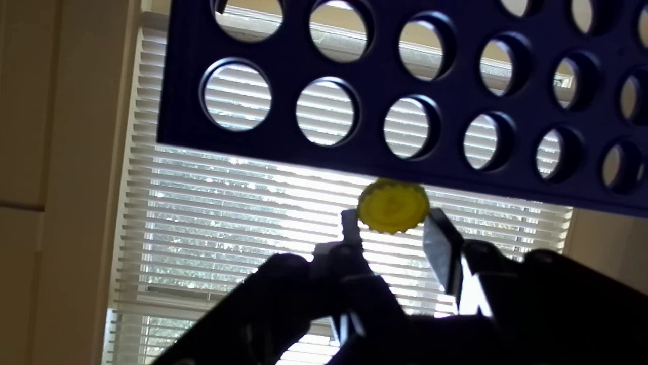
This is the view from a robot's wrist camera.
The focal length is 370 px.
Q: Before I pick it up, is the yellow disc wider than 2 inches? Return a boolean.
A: False
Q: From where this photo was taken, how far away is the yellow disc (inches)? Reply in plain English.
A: The estimated depth of the yellow disc from the camera is 6.4 inches.
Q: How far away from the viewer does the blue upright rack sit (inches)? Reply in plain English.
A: Relative to the camera, the blue upright rack sits at a depth of 5.8 inches.
